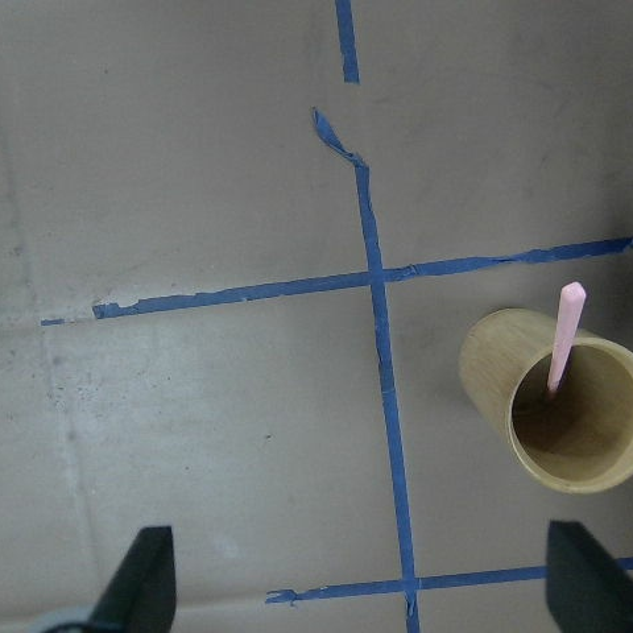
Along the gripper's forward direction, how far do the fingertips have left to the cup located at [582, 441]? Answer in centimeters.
20.1 cm

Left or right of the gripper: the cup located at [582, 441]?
Right

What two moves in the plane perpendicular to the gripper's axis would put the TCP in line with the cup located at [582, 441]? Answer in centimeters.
Right 14.9 cm and down 3.5 cm

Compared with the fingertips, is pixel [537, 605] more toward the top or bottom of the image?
Bottom

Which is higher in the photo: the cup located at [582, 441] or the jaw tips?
The cup located at [582, 441]

